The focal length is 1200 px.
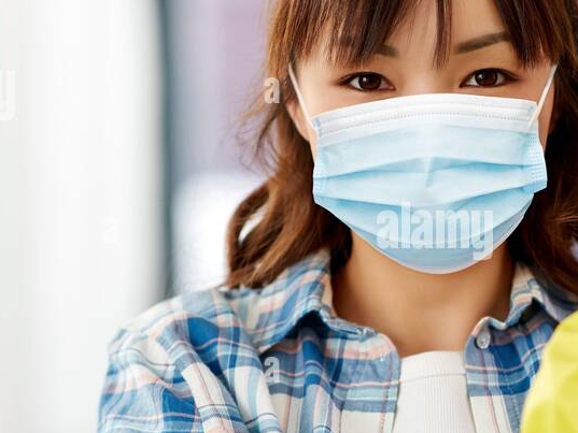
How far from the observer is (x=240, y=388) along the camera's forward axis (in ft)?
2.79

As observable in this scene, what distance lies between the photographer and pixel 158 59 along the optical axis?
7.23 ft

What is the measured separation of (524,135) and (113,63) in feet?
4.69

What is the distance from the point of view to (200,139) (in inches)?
87.1

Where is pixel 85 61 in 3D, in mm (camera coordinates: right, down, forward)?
(-353, -271, 2194)

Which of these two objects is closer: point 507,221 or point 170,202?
point 507,221

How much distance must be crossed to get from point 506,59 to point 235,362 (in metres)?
0.29

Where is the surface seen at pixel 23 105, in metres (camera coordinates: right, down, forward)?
(-0.46, -0.19, 2.19)

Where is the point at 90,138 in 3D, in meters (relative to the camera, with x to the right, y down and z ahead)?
(-0.34, -0.14, 2.19)

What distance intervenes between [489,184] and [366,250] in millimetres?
121

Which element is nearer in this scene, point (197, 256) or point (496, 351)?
point (496, 351)

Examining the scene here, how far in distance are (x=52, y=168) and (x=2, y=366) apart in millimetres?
359

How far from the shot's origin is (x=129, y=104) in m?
2.20

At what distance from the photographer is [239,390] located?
852 mm

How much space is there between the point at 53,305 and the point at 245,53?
568 millimetres

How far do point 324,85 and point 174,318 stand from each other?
200 mm

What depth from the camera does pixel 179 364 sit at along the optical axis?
33.3 inches

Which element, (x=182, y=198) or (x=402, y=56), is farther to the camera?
(x=182, y=198)

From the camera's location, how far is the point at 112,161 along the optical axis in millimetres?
2194

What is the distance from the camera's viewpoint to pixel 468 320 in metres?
0.90

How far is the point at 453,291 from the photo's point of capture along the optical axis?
90cm
